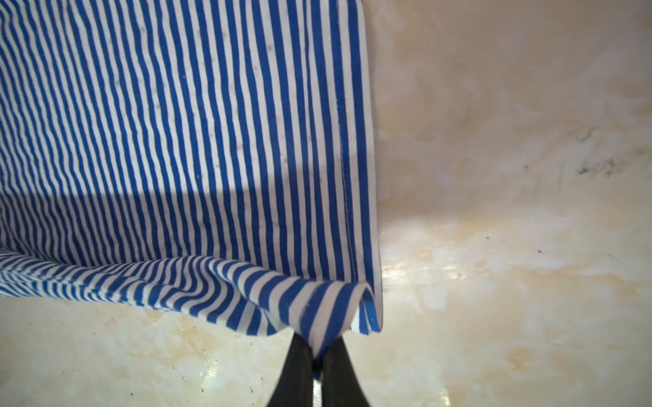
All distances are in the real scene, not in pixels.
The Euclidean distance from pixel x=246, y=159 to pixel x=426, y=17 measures 117 mm.
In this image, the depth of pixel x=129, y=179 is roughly 165 mm.
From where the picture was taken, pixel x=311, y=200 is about 137 mm away.
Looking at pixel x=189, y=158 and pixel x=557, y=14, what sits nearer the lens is pixel x=557, y=14.
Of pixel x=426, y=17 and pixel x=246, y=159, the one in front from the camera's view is pixel x=426, y=17.
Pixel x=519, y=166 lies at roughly 111 mm from the camera.
